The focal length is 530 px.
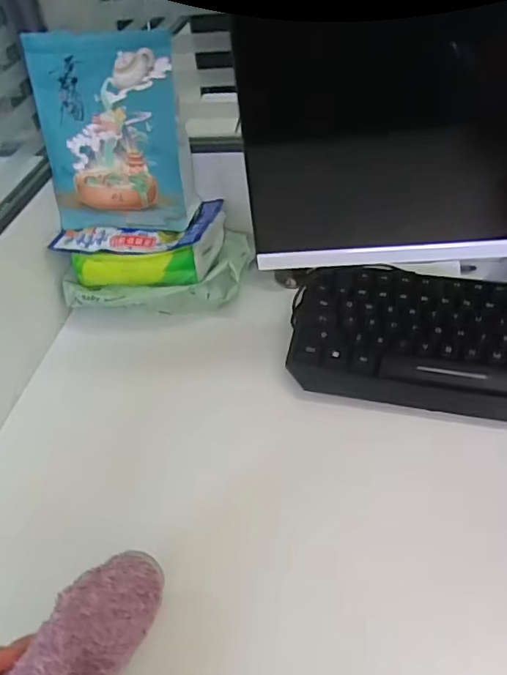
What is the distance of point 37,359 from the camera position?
52.2 cm

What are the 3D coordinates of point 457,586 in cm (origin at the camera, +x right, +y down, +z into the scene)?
(16.0, 19.5, 41.6)

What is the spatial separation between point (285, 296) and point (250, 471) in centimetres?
19.1

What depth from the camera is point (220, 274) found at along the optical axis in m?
0.53

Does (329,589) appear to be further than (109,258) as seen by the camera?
No

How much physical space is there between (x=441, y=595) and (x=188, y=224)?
40.2 centimetres

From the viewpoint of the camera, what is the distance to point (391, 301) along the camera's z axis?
49.4 centimetres

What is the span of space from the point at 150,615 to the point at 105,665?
0.04 metres

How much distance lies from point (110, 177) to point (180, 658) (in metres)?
0.42

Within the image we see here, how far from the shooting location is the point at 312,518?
451 millimetres

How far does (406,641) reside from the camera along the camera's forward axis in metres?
0.41

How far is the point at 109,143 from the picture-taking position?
509mm

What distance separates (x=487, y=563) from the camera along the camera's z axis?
0.41 m

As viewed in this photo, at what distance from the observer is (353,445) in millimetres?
457

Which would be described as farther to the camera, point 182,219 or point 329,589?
point 182,219

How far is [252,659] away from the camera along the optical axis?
41.1cm

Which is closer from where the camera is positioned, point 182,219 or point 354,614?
point 354,614

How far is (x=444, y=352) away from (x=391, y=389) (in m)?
0.06

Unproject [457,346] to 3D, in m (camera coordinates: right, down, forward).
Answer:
(0.174, 0.008, 0.454)

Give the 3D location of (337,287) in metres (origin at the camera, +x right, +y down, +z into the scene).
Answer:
(0.081, -0.048, 0.512)

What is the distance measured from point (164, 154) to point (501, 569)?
1.486 ft
